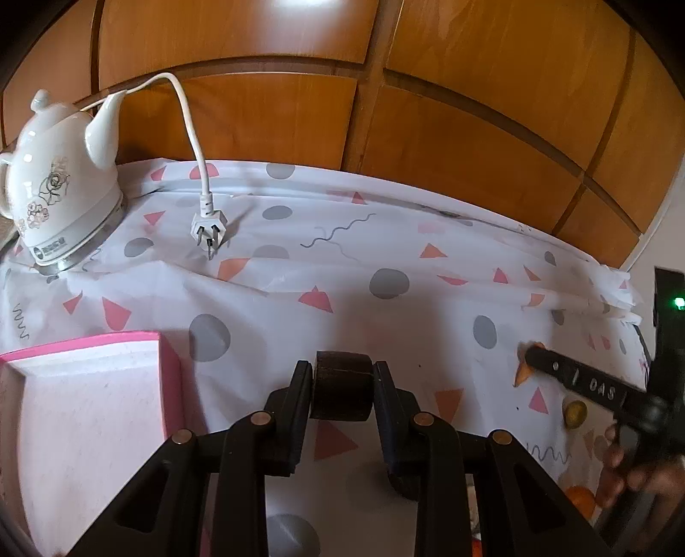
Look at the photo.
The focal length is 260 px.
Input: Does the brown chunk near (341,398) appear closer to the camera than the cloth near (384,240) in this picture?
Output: Yes.
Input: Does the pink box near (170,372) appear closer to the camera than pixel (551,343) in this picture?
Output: Yes.
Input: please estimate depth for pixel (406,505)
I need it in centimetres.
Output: Around 11.1 centimetres.
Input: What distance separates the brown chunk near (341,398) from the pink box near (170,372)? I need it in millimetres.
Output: Around 90 millimetres.
